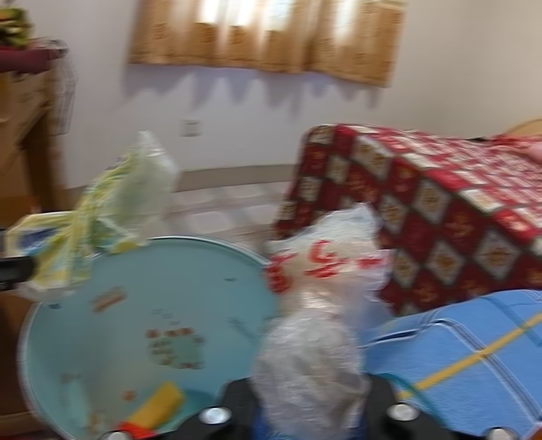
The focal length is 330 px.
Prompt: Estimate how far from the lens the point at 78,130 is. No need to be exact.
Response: approximately 1348 millimeters

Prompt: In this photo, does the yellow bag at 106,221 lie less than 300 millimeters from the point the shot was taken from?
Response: yes

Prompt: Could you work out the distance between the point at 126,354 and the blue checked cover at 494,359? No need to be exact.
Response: approximately 365 millimeters

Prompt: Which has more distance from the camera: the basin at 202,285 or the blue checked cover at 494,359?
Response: the basin

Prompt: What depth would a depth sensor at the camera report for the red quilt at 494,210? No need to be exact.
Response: approximately 555 millimeters

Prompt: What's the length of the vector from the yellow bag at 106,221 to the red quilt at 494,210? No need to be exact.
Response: approximately 663 millimeters

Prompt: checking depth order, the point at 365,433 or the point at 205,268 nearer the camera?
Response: the point at 365,433

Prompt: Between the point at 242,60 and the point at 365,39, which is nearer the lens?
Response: the point at 242,60

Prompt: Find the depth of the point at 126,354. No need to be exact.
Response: approximately 323 millimeters

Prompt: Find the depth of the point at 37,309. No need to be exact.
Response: approximately 204 millimeters

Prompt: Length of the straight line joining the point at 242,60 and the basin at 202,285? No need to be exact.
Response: approximately 1460 millimeters

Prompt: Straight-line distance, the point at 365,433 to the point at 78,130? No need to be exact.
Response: approximately 1673 millimeters

